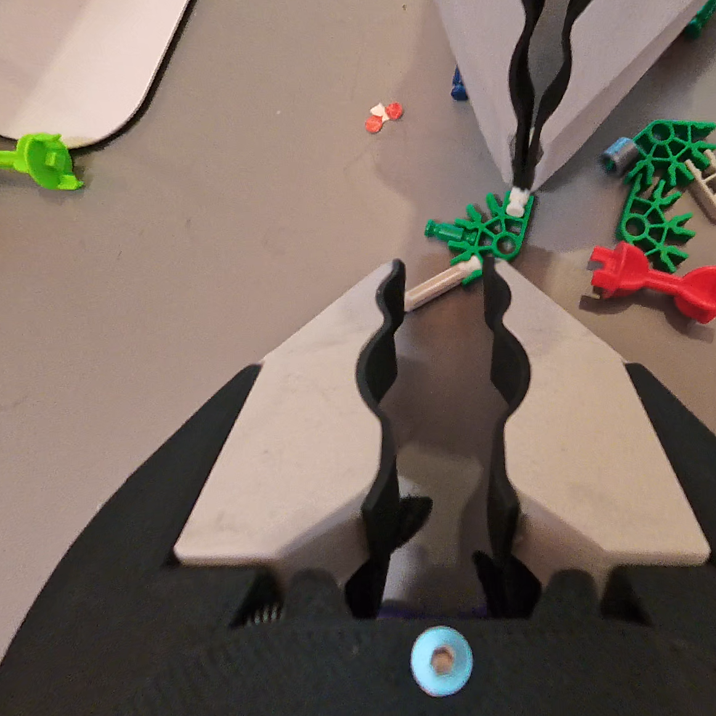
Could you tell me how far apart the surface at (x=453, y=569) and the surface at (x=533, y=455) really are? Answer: 3.7 inches
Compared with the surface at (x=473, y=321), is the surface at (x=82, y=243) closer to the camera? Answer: No
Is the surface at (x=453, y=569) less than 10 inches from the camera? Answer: Yes
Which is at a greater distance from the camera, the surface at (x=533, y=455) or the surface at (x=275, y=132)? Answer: The surface at (x=275, y=132)
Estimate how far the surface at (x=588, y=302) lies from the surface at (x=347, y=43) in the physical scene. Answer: 5.2 inches
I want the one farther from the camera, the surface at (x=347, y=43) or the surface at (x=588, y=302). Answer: The surface at (x=347, y=43)
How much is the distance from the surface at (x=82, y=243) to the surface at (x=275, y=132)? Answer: 3.1 inches
